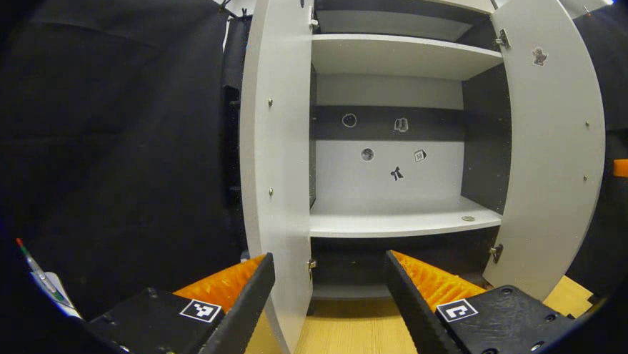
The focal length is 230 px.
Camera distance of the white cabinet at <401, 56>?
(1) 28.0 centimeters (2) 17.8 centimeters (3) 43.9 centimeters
3

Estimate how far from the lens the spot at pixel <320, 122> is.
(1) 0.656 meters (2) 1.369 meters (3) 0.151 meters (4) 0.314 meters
1

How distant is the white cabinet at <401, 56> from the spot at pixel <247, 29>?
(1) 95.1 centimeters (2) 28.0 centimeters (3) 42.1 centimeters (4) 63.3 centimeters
1

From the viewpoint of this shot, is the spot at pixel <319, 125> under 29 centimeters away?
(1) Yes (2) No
2

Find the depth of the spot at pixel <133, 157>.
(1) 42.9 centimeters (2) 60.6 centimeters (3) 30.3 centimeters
2

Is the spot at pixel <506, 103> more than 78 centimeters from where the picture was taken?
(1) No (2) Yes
1

